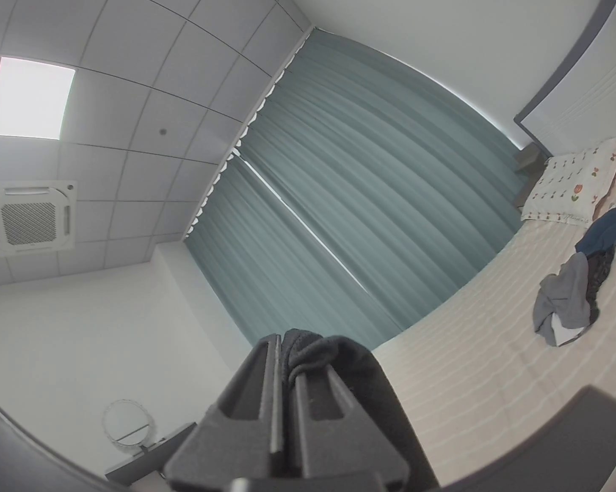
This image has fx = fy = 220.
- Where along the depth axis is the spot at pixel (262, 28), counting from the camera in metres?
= 1.36
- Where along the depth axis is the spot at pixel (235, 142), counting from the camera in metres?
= 2.28
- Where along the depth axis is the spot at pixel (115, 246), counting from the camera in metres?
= 2.07
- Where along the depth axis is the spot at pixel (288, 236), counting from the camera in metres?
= 2.17
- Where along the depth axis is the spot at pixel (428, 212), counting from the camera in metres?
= 1.59
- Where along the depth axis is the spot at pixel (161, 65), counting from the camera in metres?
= 1.08
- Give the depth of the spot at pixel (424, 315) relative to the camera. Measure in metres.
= 1.71
